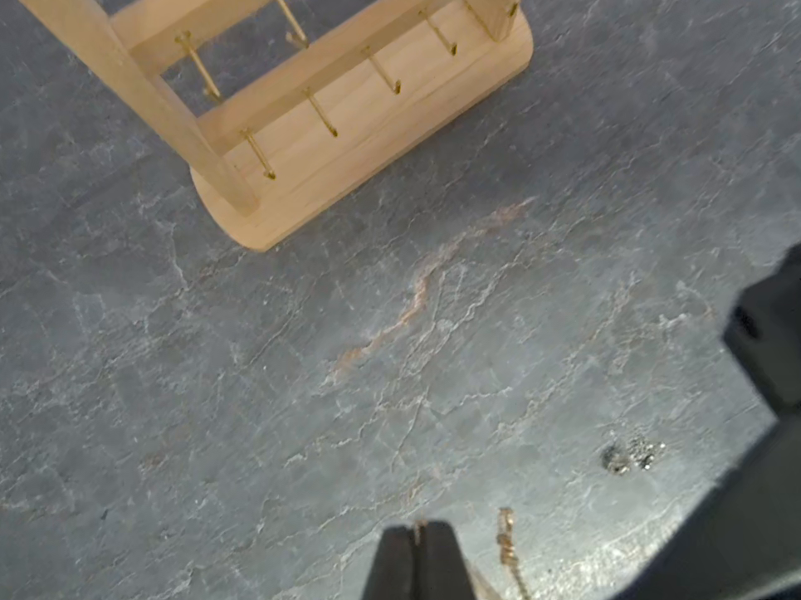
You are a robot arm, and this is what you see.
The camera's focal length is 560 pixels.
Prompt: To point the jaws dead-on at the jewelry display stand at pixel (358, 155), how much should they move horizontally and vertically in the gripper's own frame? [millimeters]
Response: 31 millimeters left, then 36 millimeters down.

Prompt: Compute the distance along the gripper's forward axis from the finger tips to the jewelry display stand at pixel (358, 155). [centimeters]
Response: About 30.1 centimeters.

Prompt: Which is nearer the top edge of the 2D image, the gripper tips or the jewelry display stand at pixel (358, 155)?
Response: The jewelry display stand at pixel (358, 155).

